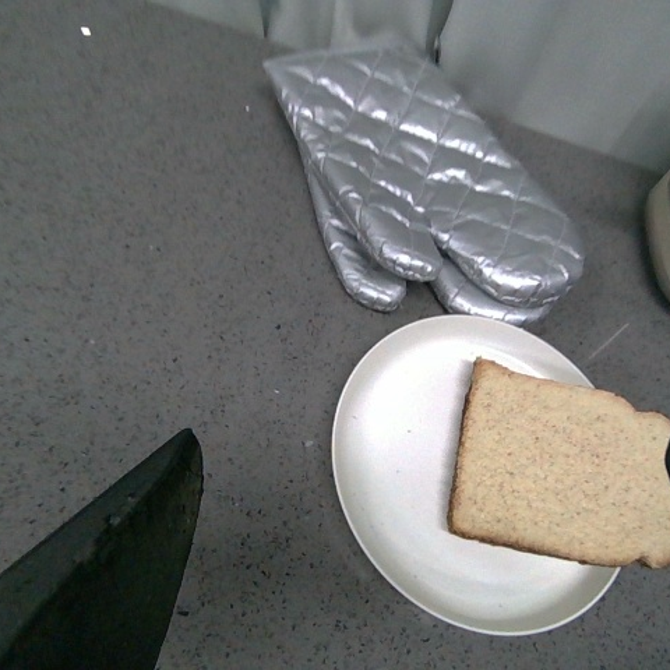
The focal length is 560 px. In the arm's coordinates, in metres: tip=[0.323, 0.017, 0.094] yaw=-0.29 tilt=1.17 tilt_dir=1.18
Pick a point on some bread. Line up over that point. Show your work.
Bread: pixel (560, 475)
Going straight down, the gripper lands at: (288, 633)
Offset right in the picture: about 0.147 m
Offset up in the picture: about 0.087 m
Picture right, in the arm's axes = (cos(yaw), sin(yaw)) = (cos(-0.29), sin(-0.29)) = (0.958, -0.286)
Picture up, in the arm's axes = (-sin(yaw), cos(yaw)) = (0.286, 0.958)
Move = offset right * picture right + offset up * picture up = 0.147 * (0.958, -0.286) + 0.087 * (0.286, 0.958) = (0.166, 0.041) m
New position = tip + move = (0.323, 0.017) + (0.166, 0.041) = (0.489, 0.058) m
Length of the move = sqrt(0.166^2 + 0.041^2) = 0.171 m
Lined up to begin with (within 0.02 m)? 0.171 >= 0.02, so no
